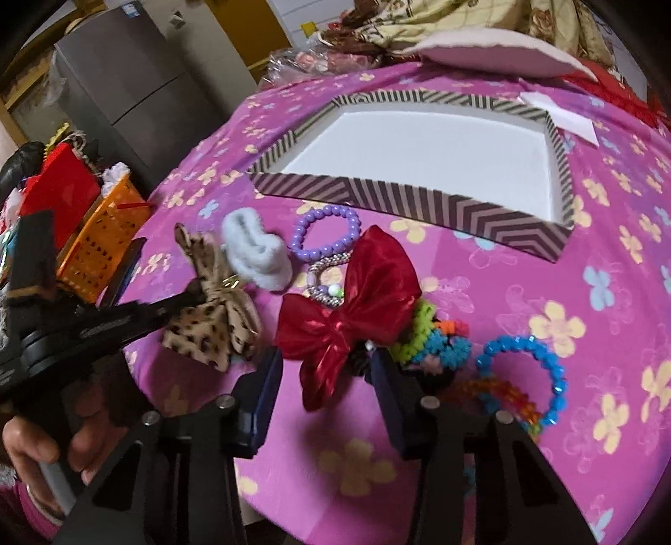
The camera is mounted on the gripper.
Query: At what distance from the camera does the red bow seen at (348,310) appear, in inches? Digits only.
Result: 5.3
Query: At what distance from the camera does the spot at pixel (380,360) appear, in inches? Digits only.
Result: 4.1
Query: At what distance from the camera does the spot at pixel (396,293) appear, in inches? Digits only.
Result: 4.6
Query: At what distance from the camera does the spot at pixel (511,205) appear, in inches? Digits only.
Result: 6.5
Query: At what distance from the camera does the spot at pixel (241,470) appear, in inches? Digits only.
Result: 5.5
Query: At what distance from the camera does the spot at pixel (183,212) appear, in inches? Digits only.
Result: 15.1
